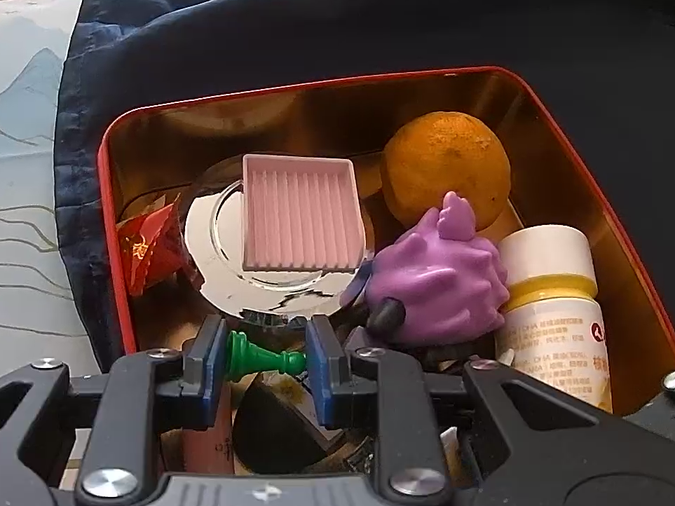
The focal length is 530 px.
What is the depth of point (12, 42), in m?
0.285
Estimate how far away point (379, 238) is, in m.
0.218
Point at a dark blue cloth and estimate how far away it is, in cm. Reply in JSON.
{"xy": [669, 66], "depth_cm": 34.8}
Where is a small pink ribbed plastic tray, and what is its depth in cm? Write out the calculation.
Position in the image: (303, 221)
Edges: (244, 212), (360, 212)
Span in the image = 360 - 244 = 116 px
True span ≈ 4.2 cm
Distance = focal length * true span / span in the image = 530 * 4.2 / 116 = 19.2 cm
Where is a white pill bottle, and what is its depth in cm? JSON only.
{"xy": [552, 329], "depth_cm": 16.0}
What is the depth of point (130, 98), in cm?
25.3
